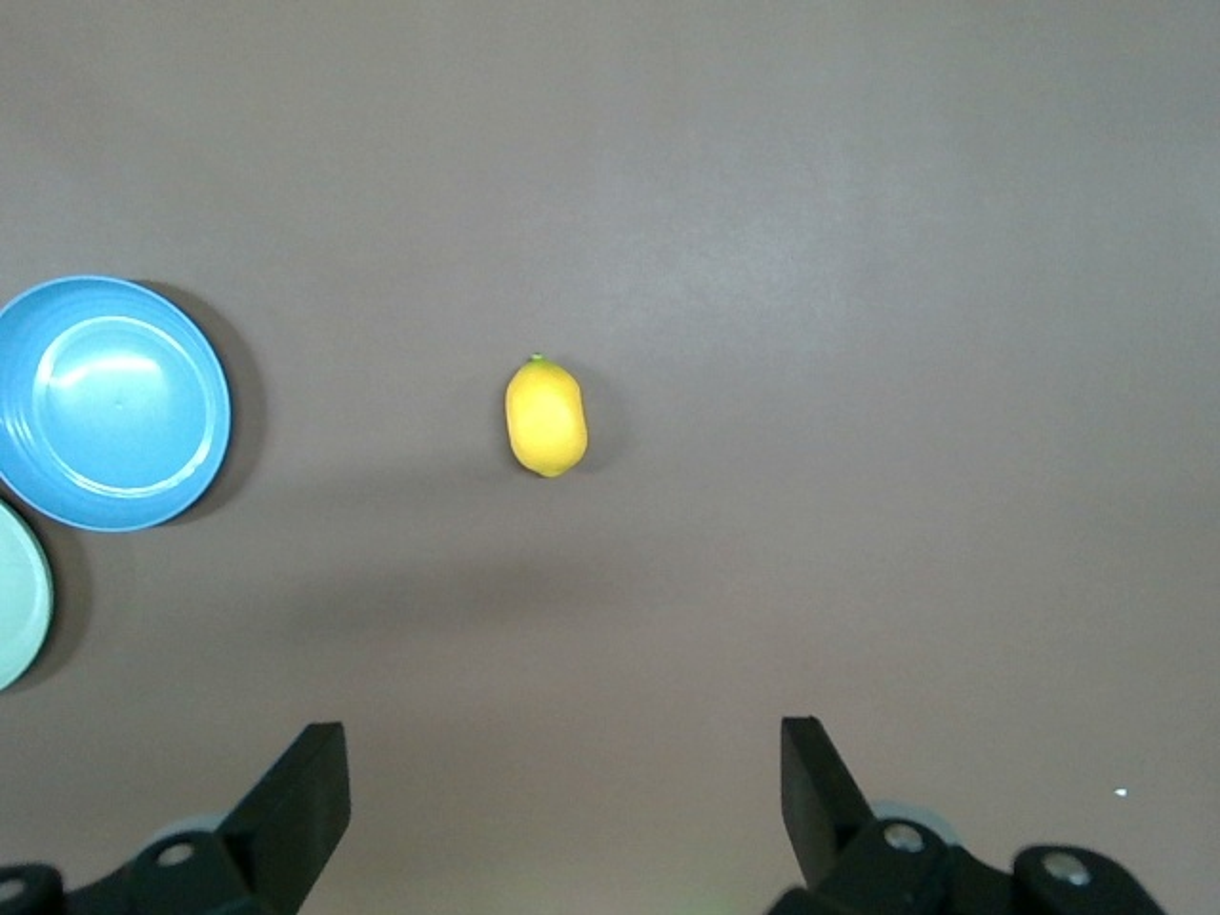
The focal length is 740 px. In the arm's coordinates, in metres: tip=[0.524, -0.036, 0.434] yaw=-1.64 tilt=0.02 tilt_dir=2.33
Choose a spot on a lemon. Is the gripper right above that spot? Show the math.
Lemon: at (548, 433)
Going straight down, the gripper lands at: (604, 462)
Offset right in the picture ≈ -0.039 m
Offset up in the picture ≈ 0.029 m
Picture right, in the arm's axes = (cos(yaw), sin(yaw)) = (cos(-1.64), sin(-1.64)) = (-0.069, -0.998)
Picture up, in the arm's axes = (-sin(yaw), cos(yaw)) = (0.998, -0.069)
Move = offset right × picture right + offset up × picture up = -0.039 × (-0.069, -0.998) + 0.029 × (0.998, -0.069) = (0.032, 0.037) m
New position = tip + move = (0.524, -0.036) + (0.032, 0.037) = (0.556, 0.001) m
Distance to move = √(0.032² + 0.037²) = 0.049 m
Lined up (within 0.02 m)? 0.049 ≥ 0.02, so no
